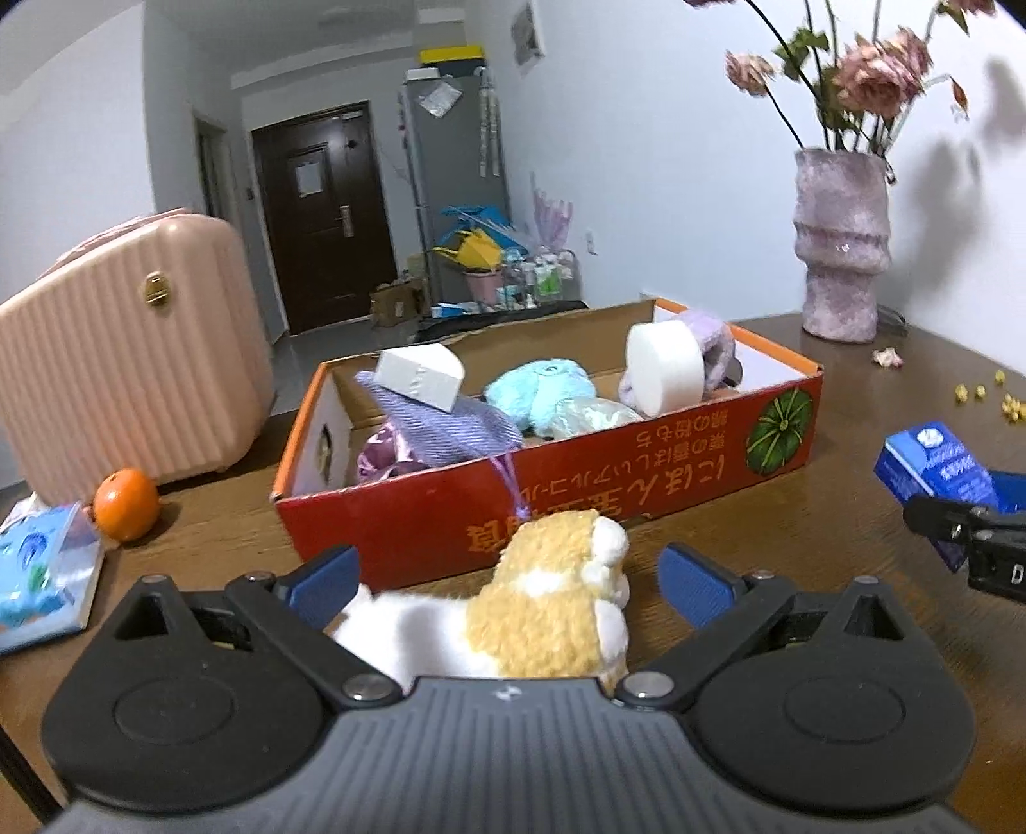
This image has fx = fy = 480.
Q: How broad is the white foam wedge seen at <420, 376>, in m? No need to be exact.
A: 0.04 m
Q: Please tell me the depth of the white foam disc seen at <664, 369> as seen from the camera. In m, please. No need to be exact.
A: 0.28 m
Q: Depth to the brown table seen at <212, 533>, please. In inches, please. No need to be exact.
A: 12 in
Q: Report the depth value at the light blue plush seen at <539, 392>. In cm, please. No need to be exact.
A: 38 cm
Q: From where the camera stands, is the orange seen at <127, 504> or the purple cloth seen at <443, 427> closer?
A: the purple cloth
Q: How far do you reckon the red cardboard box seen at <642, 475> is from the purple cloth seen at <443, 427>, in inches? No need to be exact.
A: 4 in
